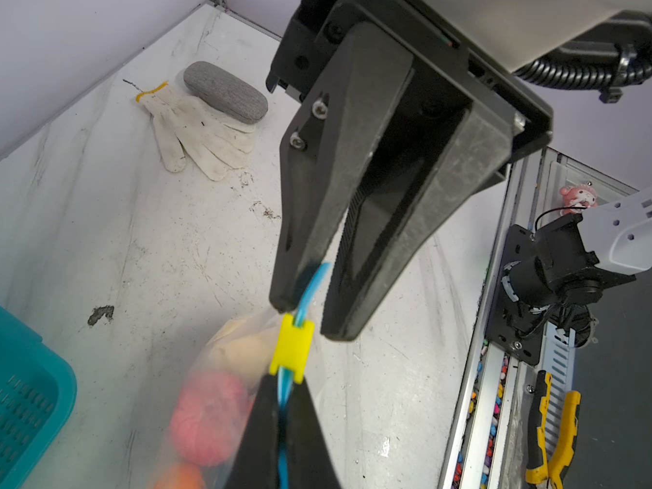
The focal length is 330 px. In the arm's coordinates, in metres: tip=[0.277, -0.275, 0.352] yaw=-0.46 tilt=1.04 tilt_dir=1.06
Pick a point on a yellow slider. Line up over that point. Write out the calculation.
Yellow slider: at (291, 348)
Spot straight below the gripper: (256, 425)
Gap right in the picture ≈ 0.002 m
Gap up in the picture ≈ 0.010 m
Picture right, in the arm's axes = (cos(yaw), sin(yaw)) = (cos(-0.46), sin(-0.46)) = (0.896, -0.444)
Picture up, in the arm's axes = (-sin(yaw), cos(yaw)) = (0.444, 0.896)
Move = gap right * picture right + gap up * picture up = 0.002 * (0.896, -0.444) + 0.010 * (0.444, 0.896) = (0.006, 0.008) m
New position = tip + move = (0.277, -0.275) + (0.006, 0.008) = (0.283, -0.267) m
Distance to move = sqrt(0.006^2 + 0.008^2) = 0.010 m
Lined up to begin with (within 0.02 m)? 0.010 < 0.02, so yes
